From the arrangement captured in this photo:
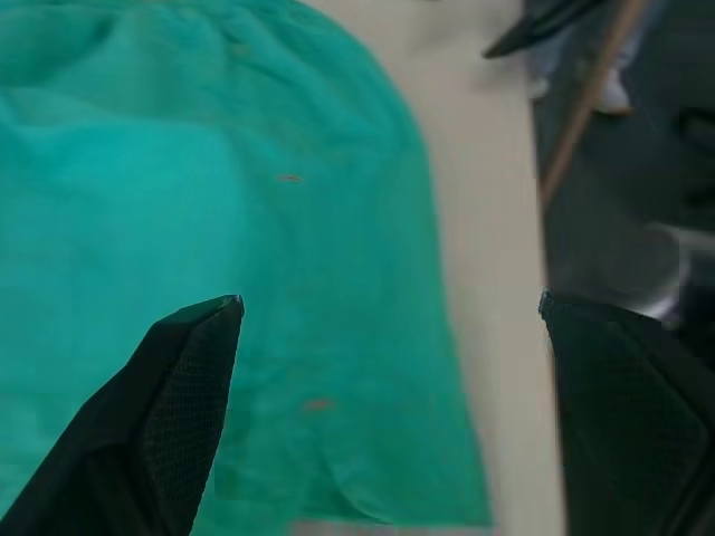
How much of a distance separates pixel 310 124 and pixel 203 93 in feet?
0.19

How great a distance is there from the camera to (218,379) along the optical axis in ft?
0.28

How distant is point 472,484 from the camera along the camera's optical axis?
0.476 feet

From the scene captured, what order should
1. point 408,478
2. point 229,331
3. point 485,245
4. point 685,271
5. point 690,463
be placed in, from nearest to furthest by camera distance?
point 690,463, point 229,331, point 408,478, point 485,245, point 685,271

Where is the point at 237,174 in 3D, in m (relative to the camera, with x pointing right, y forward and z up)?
(-0.053, 0.189, 0.041)

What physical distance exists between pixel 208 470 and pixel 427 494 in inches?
3.43

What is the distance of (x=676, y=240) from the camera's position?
1.094 ft

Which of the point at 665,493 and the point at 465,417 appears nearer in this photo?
the point at 665,493

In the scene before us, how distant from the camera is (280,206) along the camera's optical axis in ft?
0.63

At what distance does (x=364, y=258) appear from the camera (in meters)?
0.19

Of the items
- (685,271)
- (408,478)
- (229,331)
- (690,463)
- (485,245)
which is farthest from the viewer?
(685,271)

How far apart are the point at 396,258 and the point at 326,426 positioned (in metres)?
0.07

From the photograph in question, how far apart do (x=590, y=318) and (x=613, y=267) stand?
0.33m

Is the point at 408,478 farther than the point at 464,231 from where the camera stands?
No

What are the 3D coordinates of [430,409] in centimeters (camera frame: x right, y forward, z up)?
(2.5, 15.7, -4.9)

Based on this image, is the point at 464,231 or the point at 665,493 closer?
the point at 665,493

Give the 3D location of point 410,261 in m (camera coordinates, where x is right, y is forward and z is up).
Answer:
(0.021, 0.188, 0.004)

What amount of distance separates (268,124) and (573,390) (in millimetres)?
186

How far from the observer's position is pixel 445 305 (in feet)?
0.59

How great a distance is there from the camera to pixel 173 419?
66mm

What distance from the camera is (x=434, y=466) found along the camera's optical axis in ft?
0.48

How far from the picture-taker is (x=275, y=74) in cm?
24.1

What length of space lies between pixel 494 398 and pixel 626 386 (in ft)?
0.31
